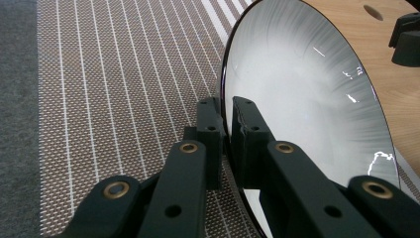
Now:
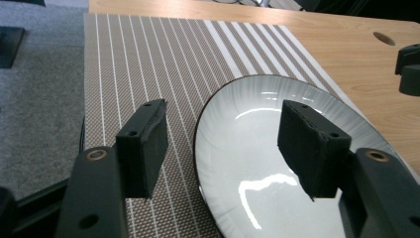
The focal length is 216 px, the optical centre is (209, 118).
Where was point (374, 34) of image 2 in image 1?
[365, 7]
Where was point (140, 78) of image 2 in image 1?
[112, 35]
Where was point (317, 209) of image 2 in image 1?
hidden
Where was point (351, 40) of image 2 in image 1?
[342, 11]
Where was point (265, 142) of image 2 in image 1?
hidden
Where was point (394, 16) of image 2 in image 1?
out of view
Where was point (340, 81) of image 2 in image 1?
hidden
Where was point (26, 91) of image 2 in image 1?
out of view
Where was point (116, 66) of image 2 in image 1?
[82, 19]
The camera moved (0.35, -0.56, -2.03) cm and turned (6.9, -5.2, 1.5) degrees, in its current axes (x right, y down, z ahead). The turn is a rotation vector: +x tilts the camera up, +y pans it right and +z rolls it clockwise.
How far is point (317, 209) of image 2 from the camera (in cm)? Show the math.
In image 1: hidden, so can't triangulate
Estimated depth ≈ 16.8 cm
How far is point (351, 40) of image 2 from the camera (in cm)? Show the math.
In image 1: (342, 11)
Lens distortion: small
With the camera's turn undone = (342, 11) rotated by (-6.9, 5.2, -1.5) degrees = (360, 33)
Parallax in x = 360 − 351 = 9 px, too small to triangulate
Estimated depth ≈ 40.0 cm
